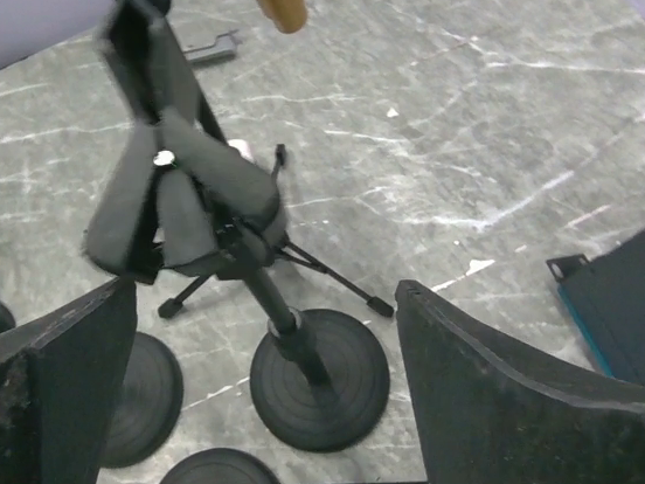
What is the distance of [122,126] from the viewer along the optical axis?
0.549 metres

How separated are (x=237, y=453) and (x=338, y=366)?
100mm

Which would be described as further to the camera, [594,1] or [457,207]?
[594,1]

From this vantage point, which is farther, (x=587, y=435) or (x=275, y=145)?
(x=275, y=145)

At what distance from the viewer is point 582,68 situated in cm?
50.8

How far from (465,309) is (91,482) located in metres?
0.349

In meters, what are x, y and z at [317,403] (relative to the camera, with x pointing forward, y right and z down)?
(0.386, -0.005, 0.122)

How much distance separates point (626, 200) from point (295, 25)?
1.032 feet

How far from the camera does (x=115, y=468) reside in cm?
39.4

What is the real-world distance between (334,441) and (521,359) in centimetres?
31.3

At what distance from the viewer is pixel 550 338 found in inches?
15.89

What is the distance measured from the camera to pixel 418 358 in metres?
0.128

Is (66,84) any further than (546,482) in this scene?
Yes

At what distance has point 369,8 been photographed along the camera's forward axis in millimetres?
579

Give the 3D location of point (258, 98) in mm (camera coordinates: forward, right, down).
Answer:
(541, -70, -155)

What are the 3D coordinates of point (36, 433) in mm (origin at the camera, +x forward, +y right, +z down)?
(89, -52, 35)

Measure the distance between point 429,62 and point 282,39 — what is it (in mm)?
169

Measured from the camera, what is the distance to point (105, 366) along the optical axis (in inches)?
4.82

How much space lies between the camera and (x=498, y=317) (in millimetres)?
415

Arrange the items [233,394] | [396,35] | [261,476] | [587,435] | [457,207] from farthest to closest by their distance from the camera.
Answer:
1. [396,35]
2. [457,207]
3. [233,394]
4. [261,476]
5. [587,435]

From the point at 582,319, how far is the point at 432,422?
0.312 meters

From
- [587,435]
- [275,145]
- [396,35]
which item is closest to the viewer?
[587,435]

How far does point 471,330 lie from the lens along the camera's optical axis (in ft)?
0.347
